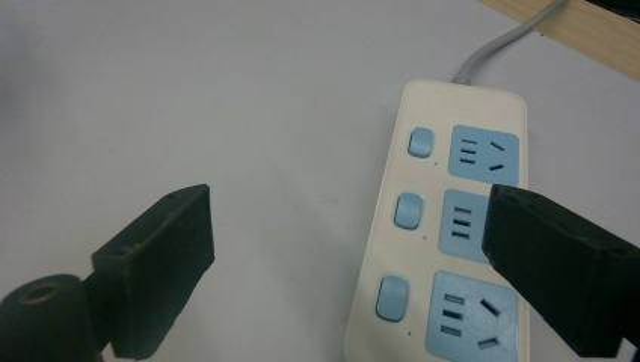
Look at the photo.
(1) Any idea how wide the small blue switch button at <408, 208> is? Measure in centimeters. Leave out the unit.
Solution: 1.1
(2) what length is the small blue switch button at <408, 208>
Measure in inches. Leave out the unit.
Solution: 0.7
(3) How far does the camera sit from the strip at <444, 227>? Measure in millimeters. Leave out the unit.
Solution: 152
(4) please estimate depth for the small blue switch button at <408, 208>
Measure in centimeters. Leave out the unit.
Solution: 15.8
